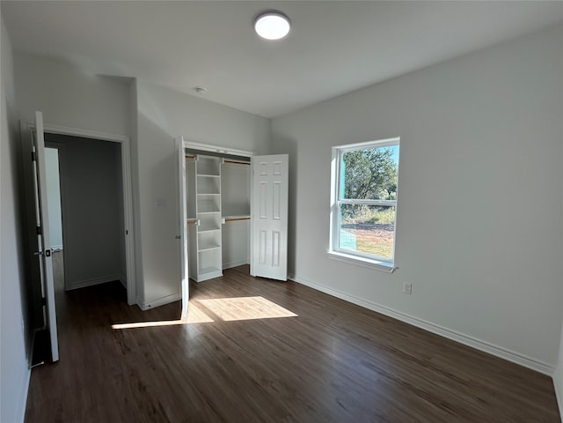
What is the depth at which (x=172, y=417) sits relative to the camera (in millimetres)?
1560

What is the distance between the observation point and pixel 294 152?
3826mm

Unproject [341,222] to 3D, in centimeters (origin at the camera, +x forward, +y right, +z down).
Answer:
(341, 84, 15)

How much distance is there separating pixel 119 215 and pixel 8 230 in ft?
7.75

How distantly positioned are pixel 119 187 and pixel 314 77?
318 centimetres

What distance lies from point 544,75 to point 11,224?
407 cm

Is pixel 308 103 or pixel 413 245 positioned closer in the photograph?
pixel 413 245

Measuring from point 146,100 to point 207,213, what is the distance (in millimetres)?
1855

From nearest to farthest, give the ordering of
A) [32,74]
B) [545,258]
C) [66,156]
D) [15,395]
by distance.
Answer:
1. [15,395]
2. [545,258]
3. [32,74]
4. [66,156]

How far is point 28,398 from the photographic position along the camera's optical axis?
167 cm

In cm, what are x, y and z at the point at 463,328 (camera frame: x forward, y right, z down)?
(233, 173, 111)

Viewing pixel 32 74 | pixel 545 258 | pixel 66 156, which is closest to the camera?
pixel 545 258

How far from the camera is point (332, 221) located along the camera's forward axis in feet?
11.2

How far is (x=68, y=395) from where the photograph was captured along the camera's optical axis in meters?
1.71

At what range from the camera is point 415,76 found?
2523 mm

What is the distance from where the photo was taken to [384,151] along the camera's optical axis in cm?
293

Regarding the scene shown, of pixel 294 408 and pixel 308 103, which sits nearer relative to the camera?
pixel 294 408

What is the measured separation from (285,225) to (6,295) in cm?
292

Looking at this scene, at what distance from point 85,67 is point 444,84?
3553 millimetres

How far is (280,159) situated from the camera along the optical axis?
376cm

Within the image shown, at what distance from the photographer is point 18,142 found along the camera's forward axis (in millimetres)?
2197

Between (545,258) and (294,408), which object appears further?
(545,258)

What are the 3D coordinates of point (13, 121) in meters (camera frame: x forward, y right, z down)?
(2.05, -2.24, -0.75)
